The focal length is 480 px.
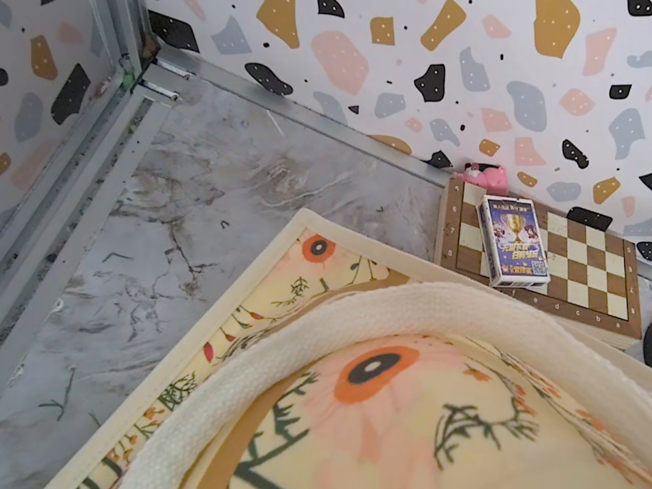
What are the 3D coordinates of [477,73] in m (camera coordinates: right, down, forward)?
(0.148, -0.152, 0.471)

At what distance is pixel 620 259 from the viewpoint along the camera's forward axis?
1.610 ft

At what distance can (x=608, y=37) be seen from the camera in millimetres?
399

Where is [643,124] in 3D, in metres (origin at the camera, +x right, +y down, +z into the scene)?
(0.312, -0.115, 0.438)

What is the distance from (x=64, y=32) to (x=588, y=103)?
0.467 metres

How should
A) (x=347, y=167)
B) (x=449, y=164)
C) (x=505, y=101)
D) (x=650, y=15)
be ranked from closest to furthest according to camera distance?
(x=650, y=15), (x=505, y=101), (x=347, y=167), (x=449, y=164)

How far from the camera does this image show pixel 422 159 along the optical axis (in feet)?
1.872

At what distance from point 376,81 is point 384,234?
0.479 ft

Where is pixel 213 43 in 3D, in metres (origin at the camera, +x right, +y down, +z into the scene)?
(-0.101, -0.181, 0.558)

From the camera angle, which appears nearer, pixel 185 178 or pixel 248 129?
pixel 185 178

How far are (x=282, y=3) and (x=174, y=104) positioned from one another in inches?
5.31

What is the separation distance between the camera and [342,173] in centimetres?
52.2

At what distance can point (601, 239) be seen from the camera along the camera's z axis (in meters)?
0.500

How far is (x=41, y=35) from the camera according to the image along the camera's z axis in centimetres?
47.8

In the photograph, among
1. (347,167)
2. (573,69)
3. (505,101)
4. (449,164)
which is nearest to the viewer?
(573,69)

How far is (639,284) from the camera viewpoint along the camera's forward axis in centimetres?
51.9

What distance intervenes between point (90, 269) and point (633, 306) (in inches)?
20.20

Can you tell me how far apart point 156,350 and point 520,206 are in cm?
35.3

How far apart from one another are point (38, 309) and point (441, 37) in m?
0.390

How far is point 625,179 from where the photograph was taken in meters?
0.489

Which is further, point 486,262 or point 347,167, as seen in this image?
point 347,167

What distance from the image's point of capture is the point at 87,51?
0.540m

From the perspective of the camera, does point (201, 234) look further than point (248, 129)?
No
